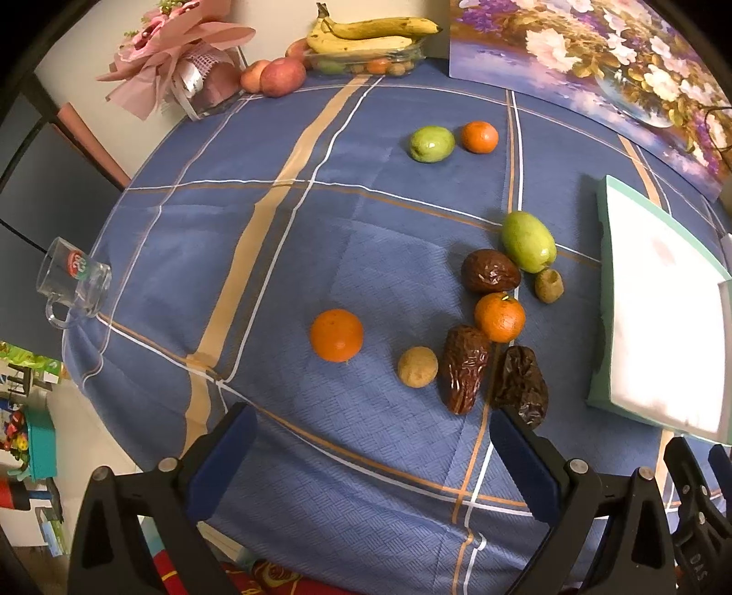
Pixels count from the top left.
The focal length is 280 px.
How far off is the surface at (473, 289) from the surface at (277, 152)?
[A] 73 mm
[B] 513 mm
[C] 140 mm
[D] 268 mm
[D] 268 mm
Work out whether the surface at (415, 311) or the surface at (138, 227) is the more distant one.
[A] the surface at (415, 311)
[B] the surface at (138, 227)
[B] the surface at (138, 227)
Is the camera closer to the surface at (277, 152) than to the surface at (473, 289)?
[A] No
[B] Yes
[A] No
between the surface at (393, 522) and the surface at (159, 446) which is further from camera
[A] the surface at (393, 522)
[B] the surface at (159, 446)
[B] the surface at (159, 446)
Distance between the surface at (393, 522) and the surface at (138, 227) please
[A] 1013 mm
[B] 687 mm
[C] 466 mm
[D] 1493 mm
[C] 466 mm
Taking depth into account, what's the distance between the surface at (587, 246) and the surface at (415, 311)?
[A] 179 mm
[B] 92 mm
[A] 179 mm
